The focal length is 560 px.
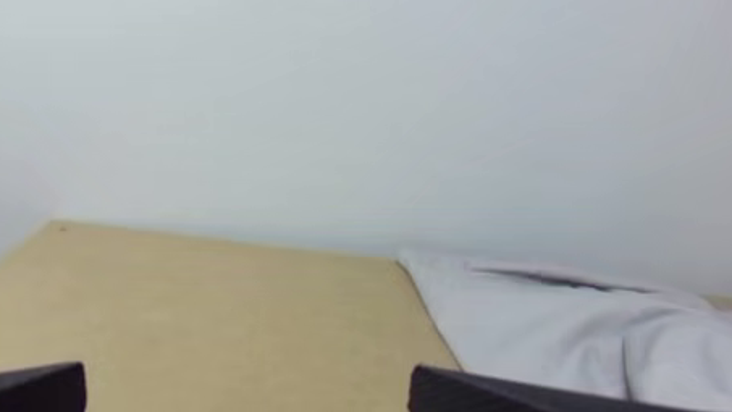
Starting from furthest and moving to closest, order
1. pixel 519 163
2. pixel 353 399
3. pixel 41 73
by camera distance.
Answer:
pixel 519 163
pixel 41 73
pixel 353 399

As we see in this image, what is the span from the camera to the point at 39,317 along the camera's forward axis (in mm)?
349

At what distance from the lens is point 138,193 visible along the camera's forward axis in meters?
0.535

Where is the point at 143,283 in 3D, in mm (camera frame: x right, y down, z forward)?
(-184, 65, 436)

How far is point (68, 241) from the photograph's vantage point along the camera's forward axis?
19.13 inches

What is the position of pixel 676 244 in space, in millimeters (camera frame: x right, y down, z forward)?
(419, 44, 662)

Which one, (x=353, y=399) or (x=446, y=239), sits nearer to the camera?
(x=353, y=399)

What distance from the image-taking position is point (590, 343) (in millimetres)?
471

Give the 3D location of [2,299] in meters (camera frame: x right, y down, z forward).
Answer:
(-0.274, 0.071, 0.358)

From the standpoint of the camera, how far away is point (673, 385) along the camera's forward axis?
0.412 m

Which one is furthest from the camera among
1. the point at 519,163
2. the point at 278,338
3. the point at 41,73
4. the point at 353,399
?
the point at 519,163

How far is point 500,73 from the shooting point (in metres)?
0.562

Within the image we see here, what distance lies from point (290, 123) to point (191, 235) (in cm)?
15.4

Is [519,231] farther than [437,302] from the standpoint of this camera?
Yes

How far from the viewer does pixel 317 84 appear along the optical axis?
21.08 inches

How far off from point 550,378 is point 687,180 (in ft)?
1.318

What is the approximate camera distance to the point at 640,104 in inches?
23.57

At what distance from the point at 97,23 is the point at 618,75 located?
0.558 meters

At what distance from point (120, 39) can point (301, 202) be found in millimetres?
245

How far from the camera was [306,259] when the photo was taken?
55.3 centimetres

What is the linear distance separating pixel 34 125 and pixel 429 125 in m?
0.404

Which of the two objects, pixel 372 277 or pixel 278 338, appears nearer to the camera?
pixel 278 338
